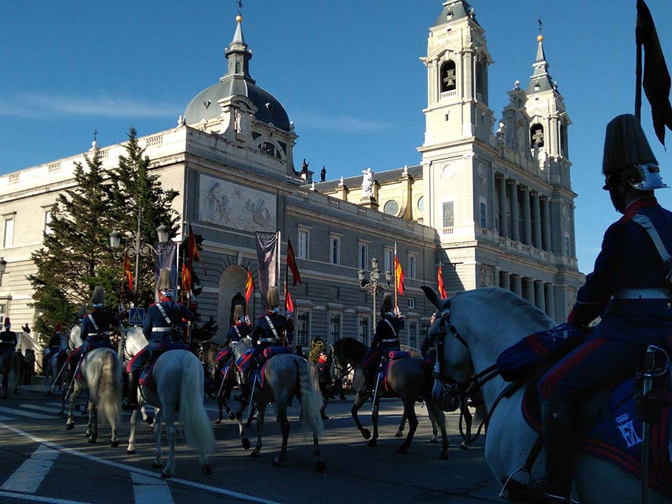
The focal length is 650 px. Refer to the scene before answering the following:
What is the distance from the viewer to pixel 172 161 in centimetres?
3161

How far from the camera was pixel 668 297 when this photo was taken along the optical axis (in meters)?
3.56

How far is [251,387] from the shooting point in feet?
35.4

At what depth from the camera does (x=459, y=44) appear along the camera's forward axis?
57.9m

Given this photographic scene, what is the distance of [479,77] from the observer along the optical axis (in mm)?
60073

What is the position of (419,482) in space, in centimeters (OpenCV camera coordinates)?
(108, 299, 839)

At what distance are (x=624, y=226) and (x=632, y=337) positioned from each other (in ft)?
2.01

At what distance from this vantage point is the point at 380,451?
11.1 meters

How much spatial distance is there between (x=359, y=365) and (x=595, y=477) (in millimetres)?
10371

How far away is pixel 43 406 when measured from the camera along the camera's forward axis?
18126mm

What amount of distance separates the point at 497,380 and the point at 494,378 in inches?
1.3

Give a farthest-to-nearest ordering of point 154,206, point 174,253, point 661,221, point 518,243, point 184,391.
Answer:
point 518,243 > point 154,206 > point 174,253 > point 184,391 > point 661,221

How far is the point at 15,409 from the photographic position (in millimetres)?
16799

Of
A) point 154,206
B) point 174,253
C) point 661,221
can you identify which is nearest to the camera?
point 661,221

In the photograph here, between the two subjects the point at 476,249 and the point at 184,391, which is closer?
the point at 184,391

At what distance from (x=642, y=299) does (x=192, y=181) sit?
29.6m

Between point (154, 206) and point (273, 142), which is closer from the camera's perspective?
point (154, 206)

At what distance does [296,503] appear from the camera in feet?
23.1

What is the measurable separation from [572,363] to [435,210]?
5410cm

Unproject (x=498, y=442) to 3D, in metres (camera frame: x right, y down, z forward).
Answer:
(1.02, 1.20, 4.09)

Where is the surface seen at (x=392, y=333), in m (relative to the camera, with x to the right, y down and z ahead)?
(1.09, 1.57, 12.44)

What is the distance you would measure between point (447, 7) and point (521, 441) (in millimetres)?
61801

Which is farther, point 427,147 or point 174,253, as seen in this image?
point 427,147
